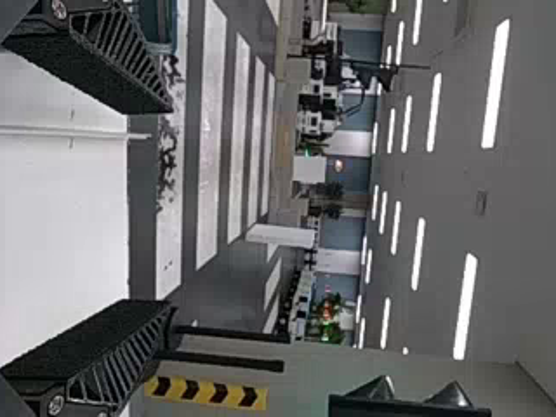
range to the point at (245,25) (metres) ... 4.17
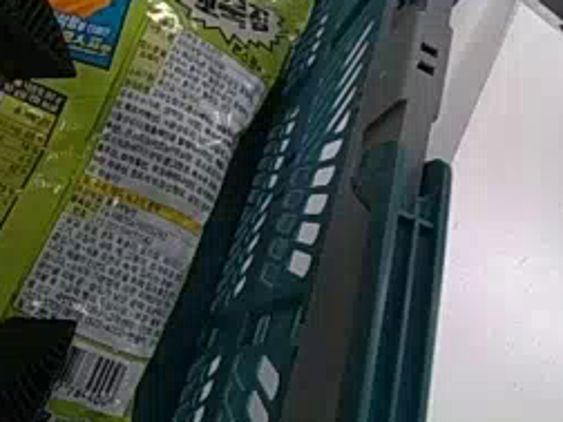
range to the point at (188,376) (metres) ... 0.21
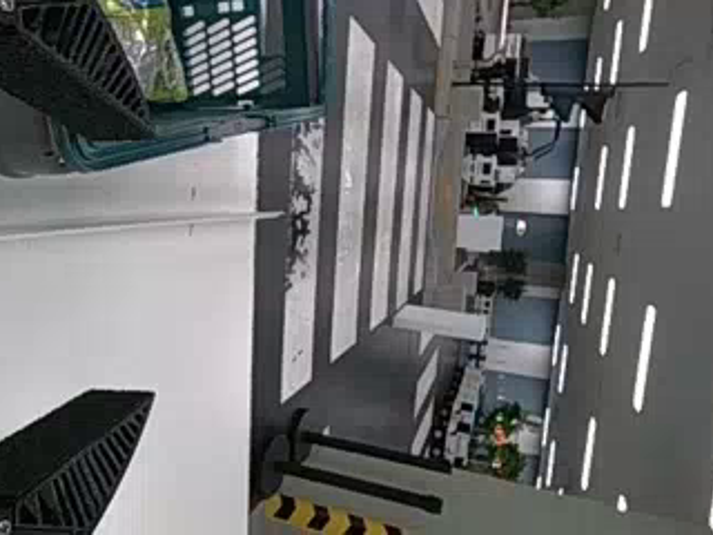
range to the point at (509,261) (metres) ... 13.15
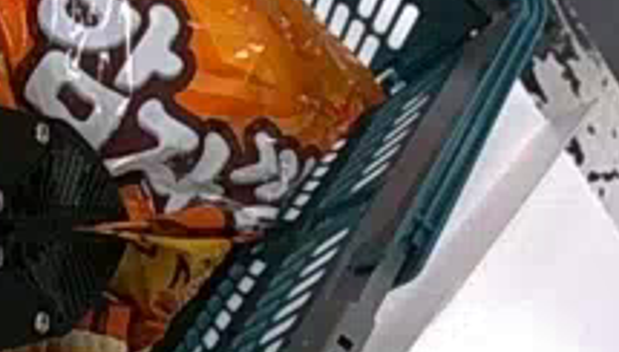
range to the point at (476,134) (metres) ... 0.21
